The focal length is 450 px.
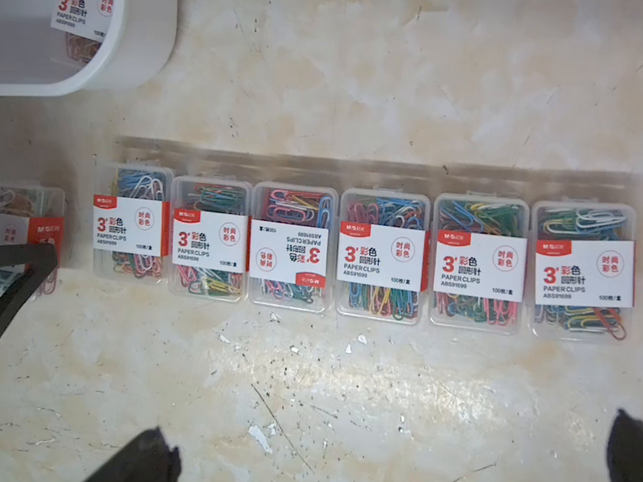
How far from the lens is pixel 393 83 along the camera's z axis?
263 millimetres

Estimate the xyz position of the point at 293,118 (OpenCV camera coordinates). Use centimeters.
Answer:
(-1.6, -7.3, 28.6)

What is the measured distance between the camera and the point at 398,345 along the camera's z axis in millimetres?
287

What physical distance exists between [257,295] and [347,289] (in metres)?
0.06

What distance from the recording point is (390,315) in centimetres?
26.4

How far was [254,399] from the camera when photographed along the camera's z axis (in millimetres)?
326

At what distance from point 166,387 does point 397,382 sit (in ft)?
0.54

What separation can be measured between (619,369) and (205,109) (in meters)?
0.29

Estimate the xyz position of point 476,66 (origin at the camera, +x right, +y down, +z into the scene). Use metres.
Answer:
(0.090, -0.095, 0.245)

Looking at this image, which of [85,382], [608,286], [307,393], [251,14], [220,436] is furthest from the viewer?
[85,382]

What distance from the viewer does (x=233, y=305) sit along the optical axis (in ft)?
1.05

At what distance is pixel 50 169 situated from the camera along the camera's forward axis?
0.35 meters

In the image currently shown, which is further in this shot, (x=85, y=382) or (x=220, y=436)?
(x=85, y=382)

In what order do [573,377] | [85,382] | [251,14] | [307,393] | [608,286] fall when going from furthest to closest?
[85,382], [307,393], [251,14], [573,377], [608,286]

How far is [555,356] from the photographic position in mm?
257

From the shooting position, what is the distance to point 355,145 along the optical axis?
27.6cm

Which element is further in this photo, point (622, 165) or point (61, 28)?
point (61, 28)

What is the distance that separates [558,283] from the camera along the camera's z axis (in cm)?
22.5

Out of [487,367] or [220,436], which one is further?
[220,436]

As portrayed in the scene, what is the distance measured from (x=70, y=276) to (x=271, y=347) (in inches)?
6.15

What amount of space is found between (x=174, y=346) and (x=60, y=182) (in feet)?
0.44

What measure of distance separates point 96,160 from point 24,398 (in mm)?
180

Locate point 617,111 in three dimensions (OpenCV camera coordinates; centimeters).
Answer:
(16.5, -6.7, 22.4)
